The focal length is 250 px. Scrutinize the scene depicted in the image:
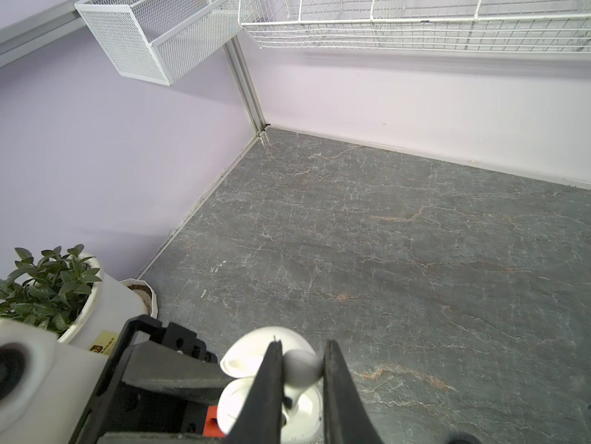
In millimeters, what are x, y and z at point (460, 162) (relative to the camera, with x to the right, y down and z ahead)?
(361, -122, 533)

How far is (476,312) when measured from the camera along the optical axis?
0.376 metres

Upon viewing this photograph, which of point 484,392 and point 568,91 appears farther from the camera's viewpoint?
point 568,91

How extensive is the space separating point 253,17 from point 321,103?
0.843 ft

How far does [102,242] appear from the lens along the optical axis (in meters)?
0.526

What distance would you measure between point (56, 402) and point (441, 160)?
2.129 feet

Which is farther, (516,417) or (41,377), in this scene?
(516,417)

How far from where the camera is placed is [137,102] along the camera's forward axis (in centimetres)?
51.4

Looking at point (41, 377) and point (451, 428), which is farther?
point (451, 428)

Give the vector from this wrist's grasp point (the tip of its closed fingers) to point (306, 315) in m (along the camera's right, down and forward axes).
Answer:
(0.019, 0.102, 0.335)

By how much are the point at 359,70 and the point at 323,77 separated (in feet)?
0.304

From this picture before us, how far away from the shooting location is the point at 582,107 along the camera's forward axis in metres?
0.389

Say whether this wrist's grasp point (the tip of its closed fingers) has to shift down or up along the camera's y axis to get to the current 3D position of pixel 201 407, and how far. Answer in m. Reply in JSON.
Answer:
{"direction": "down", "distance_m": 0.071}

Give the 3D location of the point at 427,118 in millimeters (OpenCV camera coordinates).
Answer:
(289, -213, 531)

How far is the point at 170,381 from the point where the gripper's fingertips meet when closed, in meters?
0.085

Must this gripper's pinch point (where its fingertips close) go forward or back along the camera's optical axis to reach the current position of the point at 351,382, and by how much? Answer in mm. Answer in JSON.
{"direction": "back", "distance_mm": 23}

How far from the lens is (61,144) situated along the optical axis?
0.432 m

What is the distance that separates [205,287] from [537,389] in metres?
0.531

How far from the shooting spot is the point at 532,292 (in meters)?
0.372

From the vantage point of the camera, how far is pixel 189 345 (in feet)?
0.622

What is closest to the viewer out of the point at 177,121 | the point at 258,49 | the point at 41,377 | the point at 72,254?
the point at 41,377

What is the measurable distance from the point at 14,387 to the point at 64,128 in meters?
0.483

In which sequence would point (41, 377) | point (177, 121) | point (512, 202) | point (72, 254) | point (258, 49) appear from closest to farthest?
1. point (41, 377)
2. point (72, 254)
3. point (512, 202)
4. point (177, 121)
5. point (258, 49)

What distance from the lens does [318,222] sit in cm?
53.3

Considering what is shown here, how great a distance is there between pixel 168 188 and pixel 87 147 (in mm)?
176

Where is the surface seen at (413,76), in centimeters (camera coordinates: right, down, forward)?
(23.8, -27.7, 48.9)

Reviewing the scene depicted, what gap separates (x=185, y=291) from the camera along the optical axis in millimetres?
513
